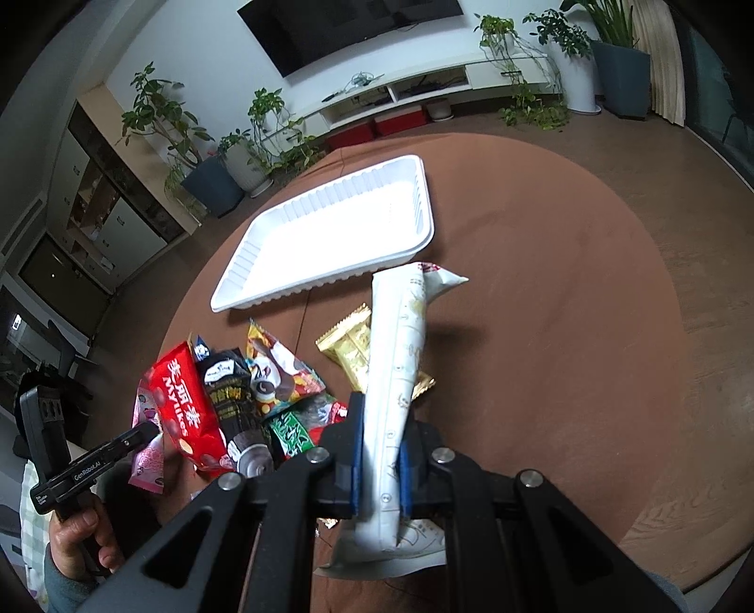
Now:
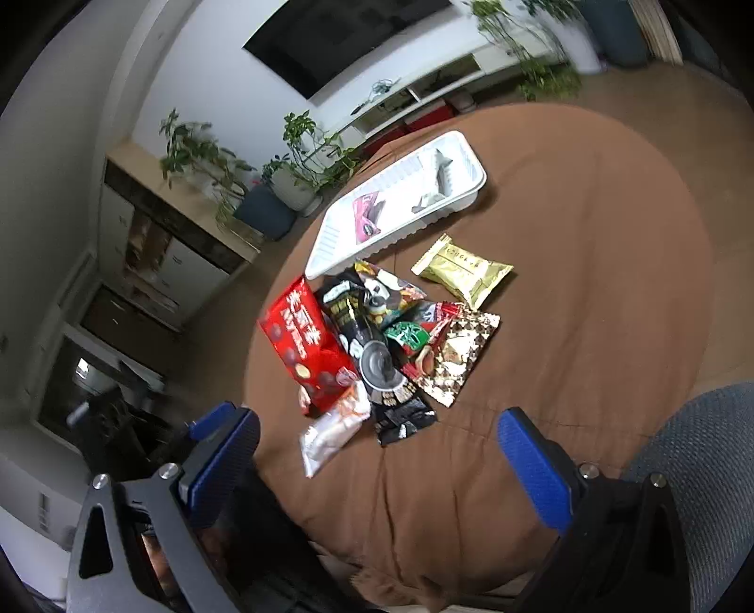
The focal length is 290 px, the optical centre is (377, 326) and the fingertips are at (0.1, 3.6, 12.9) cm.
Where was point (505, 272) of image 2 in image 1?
[423, 387]
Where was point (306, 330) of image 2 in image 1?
[186, 408]
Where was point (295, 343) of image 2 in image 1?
[177, 417]
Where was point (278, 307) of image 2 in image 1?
[161, 370]
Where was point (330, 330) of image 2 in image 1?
[211, 414]
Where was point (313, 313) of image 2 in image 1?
[194, 392]
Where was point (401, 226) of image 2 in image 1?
[319, 277]
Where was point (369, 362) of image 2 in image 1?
[247, 469]
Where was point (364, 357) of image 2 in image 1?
[241, 462]
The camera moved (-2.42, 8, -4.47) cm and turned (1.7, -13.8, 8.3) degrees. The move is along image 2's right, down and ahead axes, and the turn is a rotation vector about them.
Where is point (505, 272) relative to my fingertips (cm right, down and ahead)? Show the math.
In image 1: (423, 387)
Lens distortion: small
With the camera's turn undone = (423, 387) rotated by (-1.7, 13.8, -8.3) degrees = (509, 388)
Shift in y = 388 - 272 = 116 px
Pixels from centre = 388 - 326 = 62 px
Depth = (focal length * move down - pixels from centre * move ahead) / shift = (290 * 8 - 62 * (-4.47)) / 116 = (2320 - (-277.14)) / 116 = 2597.14 / 116 = 22.4 cm
Right of the camera ~ 10.8 cm
Down from the camera ~ -4.6 cm
Offset = (right, down, depth) - fingertips = (10.8, -4.6, 22.4) - (0.1, 3.6, 12.9) = (10.7, -8.2, 9.5) cm
Between the fingers? no
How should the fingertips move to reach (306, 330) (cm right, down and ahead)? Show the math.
In image 1: (186, 408)
Lens distortion: too large to triangulate
Estimated depth ~ 23.6 cm
Right of the camera = (x - centre x) * depth / focal length = (306 - 377) * 23.6 / 290 = -5.8 cm
Down from the camera = (y - centre y) * depth / focal length = (330 - 326) * 23.6 / 290 = 0.3 cm
Offset = (right, down, depth) - fingertips = (-5.8, 0.3, 23.6) - (0.1, 3.6, 12.9) = (-5.9, -3.3, 10.7) cm
Between the fingers? no
